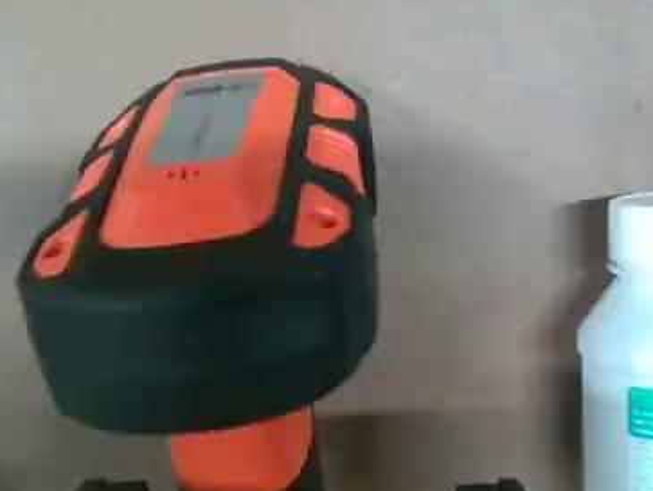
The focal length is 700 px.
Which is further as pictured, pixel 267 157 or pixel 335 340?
pixel 267 157

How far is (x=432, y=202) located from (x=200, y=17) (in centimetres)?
8.4

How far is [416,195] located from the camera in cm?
20.5

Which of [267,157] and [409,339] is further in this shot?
[409,339]

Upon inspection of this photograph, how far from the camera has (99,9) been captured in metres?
0.200

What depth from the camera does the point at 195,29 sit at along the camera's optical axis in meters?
0.200

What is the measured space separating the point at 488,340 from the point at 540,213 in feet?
0.138

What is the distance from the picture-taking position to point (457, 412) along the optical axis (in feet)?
0.711

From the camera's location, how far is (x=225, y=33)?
199mm

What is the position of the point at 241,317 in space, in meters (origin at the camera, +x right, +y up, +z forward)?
(-0.014, -0.012, 0.113)

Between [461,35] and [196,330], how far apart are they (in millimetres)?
125

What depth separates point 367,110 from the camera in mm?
196

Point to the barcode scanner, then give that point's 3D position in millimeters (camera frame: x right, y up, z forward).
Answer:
(218,317), at (-17, -12, 113)

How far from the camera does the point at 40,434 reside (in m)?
0.224

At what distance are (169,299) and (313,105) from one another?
7.5cm

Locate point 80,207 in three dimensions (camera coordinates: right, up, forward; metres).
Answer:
(-0.050, 0.007, 0.142)

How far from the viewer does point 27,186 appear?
0.210 metres

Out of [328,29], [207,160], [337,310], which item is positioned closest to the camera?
[337,310]
